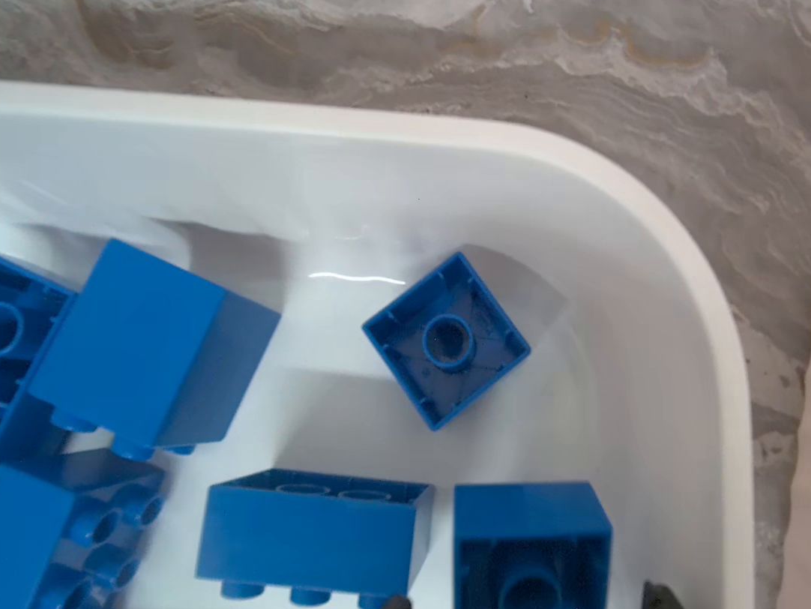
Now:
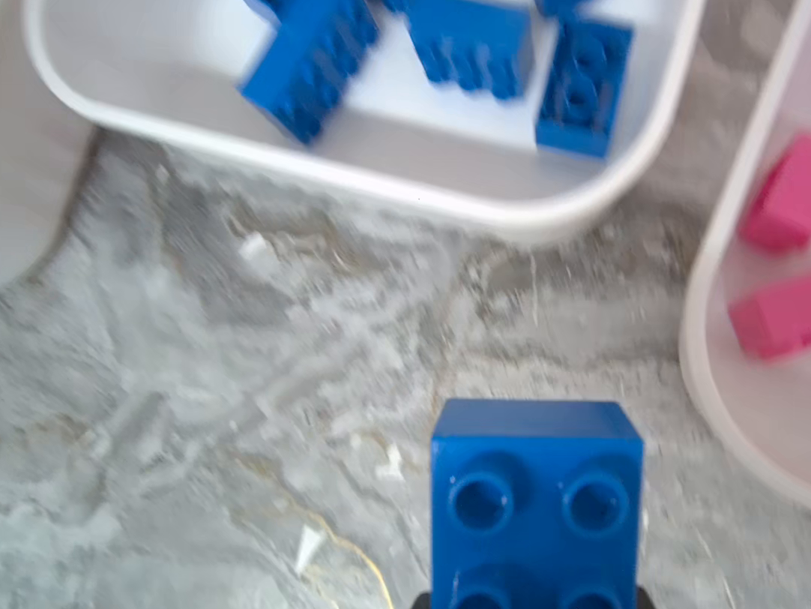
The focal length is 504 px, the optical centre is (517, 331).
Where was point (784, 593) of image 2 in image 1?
out of view
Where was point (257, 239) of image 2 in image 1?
out of view
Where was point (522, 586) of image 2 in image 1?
moved
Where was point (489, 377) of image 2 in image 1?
out of view
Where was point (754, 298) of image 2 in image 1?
out of view
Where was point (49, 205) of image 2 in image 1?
out of view
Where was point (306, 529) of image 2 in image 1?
out of view
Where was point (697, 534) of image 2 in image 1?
out of view
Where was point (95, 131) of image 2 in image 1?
out of view
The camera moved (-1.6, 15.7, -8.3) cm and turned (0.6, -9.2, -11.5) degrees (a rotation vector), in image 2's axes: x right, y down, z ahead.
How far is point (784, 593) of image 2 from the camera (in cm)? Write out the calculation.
Same point in image 1: out of view, so can't triangulate
Depth by eye ≈ 19.6 cm
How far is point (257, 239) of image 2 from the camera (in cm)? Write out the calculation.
Same point in image 1: out of view, so can't triangulate
Depth by eye ≈ 24.0 cm
